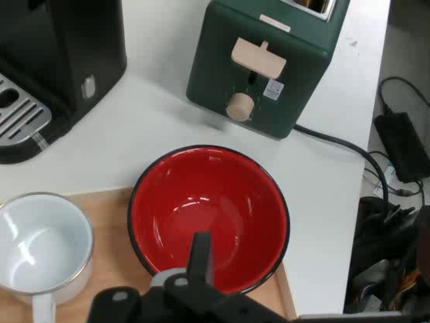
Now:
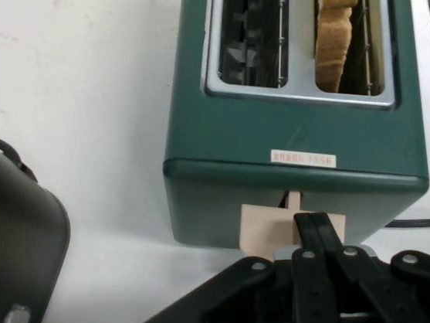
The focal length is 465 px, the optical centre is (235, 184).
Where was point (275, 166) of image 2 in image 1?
[260, 22]
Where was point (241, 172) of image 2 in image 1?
[243, 19]
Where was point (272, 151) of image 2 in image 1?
[261, 14]
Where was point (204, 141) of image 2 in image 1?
[231, 0]
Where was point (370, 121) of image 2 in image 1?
[313, 22]
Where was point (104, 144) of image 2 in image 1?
[161, 35]
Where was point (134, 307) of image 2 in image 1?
[149, 124]
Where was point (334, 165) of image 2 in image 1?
[288, 31]
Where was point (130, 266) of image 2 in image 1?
[154, 102]
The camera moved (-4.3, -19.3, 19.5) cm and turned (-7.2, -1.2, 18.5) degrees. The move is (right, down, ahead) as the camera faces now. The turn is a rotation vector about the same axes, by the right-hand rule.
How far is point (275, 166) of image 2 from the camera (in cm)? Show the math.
In image 1: (260, 22)
Lens distortion: small
Without the rotation = (260, 22) rotated by (7.2, 1.2, -18.5) degrees = (206, -47)
Disparity in y = -47 - 166 = -213 px
Pixels from centre = -47 - 184 = -231 px
Depth = (focal length · move down - pixels from centre · move ahead) / disparity = (465 · (-19.3) - (-231) · 19.5) / (-213) = (-8974.5 - (-4504.5)) / (-213) = -4470 / (-213) = 21.0 cm
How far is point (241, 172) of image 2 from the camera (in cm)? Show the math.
In image 1: (243, 19)
Lens distortion: small
Without the rotation = (243, 19) rotated by (7.2, 1.2, -18.5) degrees = (188, -44)
Disparity in y = -44 - 172 = -216 px
Pixels from centre = -44 - 184 = -228 px
Depth = (focal length · move down - pixels from centre · move ahead) / disparity = (465 · (-19.3) - (-228) · 19.5) / (-216) = (-8974.5 - (-4446)) / (-216) = -4528.5 / (-216) = 21.0 cm
